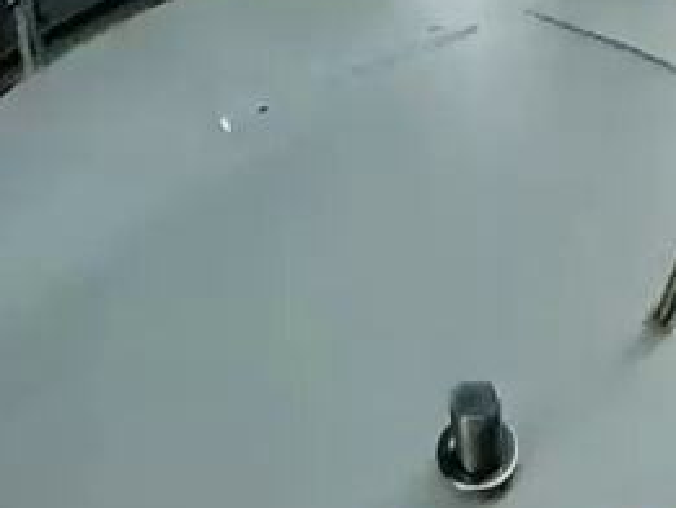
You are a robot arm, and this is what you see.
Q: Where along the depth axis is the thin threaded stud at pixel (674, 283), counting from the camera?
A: 0.235 meters.
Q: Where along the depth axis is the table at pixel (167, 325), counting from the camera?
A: 0.342 meters.
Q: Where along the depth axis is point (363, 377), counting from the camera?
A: 0.282 meters.
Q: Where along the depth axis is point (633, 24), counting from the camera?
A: 0.536 meters.
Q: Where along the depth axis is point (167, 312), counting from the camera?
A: 0.351 meters.
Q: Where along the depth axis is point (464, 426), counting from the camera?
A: 0.188 meters.
